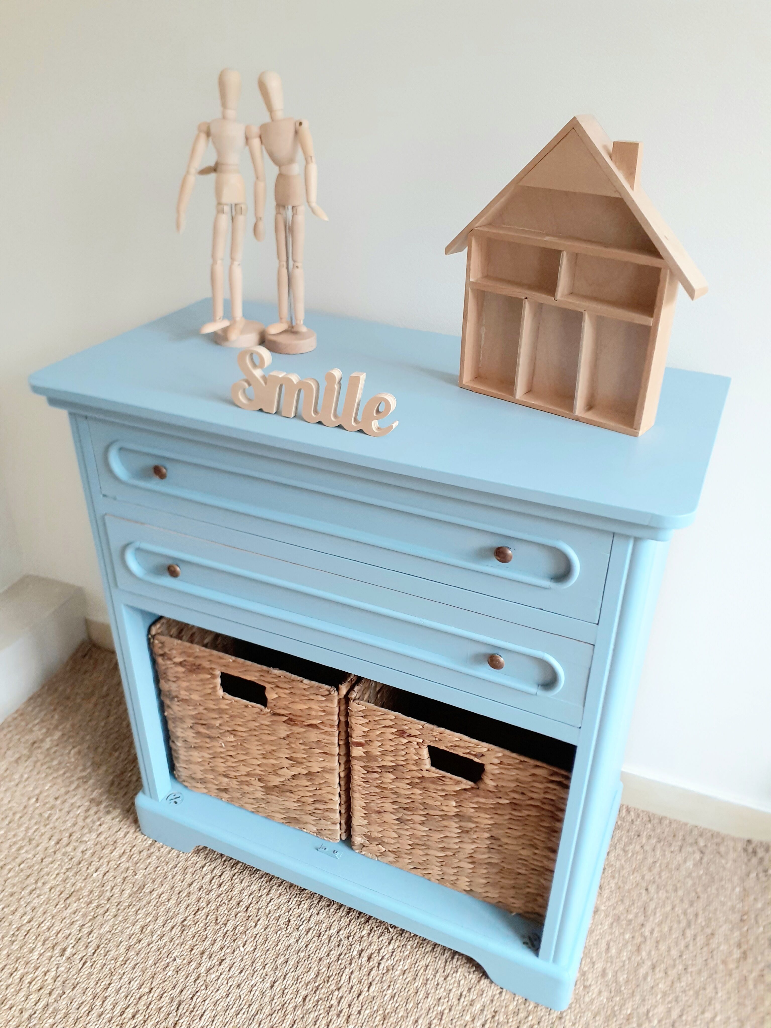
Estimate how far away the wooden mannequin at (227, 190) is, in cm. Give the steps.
Edge pixels: (223, 69), (221, 344)
Actual span: about 34.8 cm
Apparent span = sqrt((223 - 221)^2 + (344 - 69)^2) = 275 px
Focal length: about 800 px
Depth = focal length * actual span / apparent span = 800 * 34.8 / 275 = 101.2 cm
